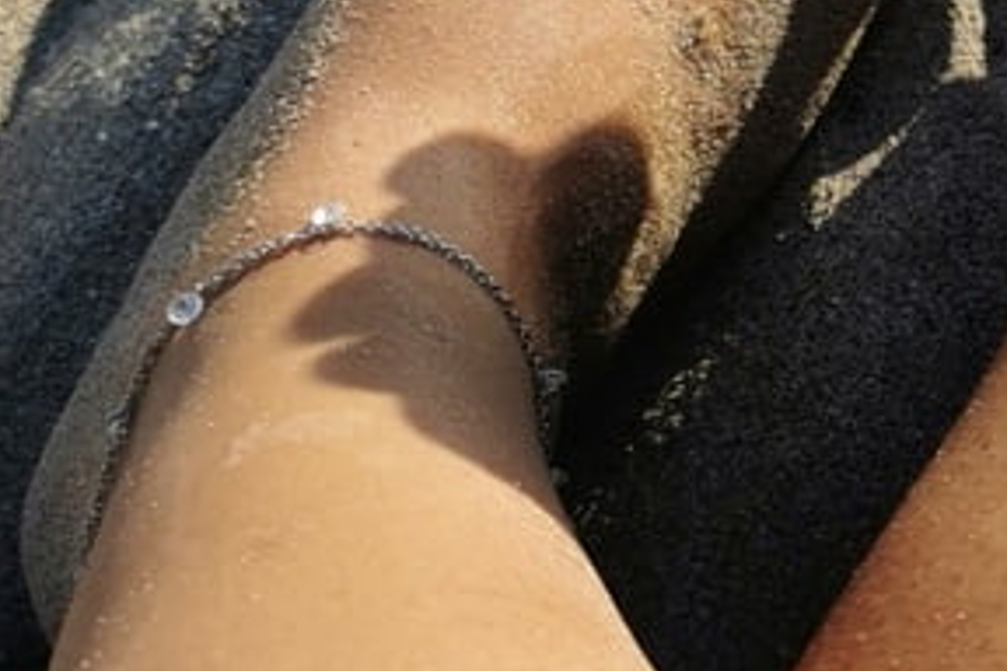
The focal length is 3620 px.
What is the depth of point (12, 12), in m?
0.783
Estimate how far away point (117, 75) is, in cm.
75.2
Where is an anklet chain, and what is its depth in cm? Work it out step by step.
Pixel: (305, 246)
Edge pixels: (145, 344), (501, 284)
Size in the image = √((501 - 145)² + (344 - 284)²) = 361 px
True size ≈ 6.5 cm
Distance = focal length · true size / size in the image = 3620 · 6.5 / 361 = 65.2 cm
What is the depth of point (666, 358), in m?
0.705
